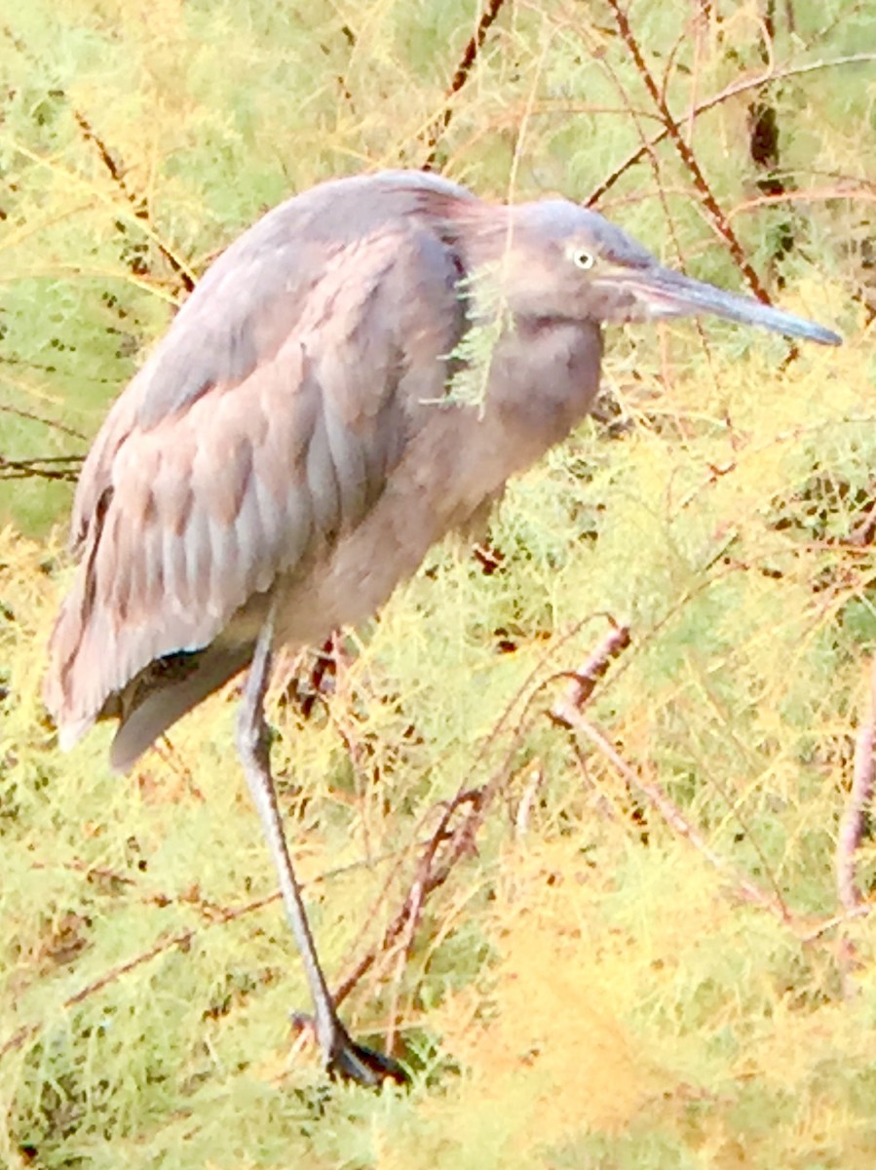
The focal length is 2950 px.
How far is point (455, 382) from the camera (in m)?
1.415
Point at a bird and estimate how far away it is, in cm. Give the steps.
Pixel: (331, 451)
Edges: (64, 747), (542, 199)
Span in the image = √((542 − 64)² + (747 − 199)²) = 727 px
Actual span ≈ 37.0 cm
Distance from the camera = focal length × actual span / span in the image = 2950 × 37.0 / 727 = 150.1 cm
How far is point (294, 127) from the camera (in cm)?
180.1
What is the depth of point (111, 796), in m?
1.760
